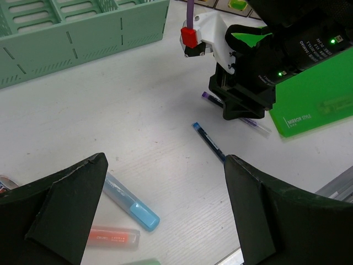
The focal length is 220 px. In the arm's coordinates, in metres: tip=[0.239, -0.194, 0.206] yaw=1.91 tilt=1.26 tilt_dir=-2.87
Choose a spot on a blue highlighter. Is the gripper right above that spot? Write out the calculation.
Blue highlighter: pixel (132, 205)
Spot straight below the gripper: (143, 190)
Offset right in the image ≈ -0.017 m
Offset up in the image ≈ -0.023 m
Image right, in the arm's axes = (cos(yaw), sin(yaw)) = (cos(1.91), sin(1.91)) = (-0.333, 0.943)
Image up, in the arm's axes = (-sin(yaw), cos(yaw)) = (-0.943, -0.333)
Move = offset right × image right + offset up × image up = -0.017 × (-0.333, 0.943) + (-0.023) × (-0.943, -0.333) = (0.027, -0.008) m
New position = tip + move = (0.239, -0.194) + (0.027, -0.008) = (0.266, -0.202) m
Distance to move = √(0.027² + (-0.008)²) = 0.028 m
Lined up (within 0.02 m)? 0.028 ≥ 0.02, so no
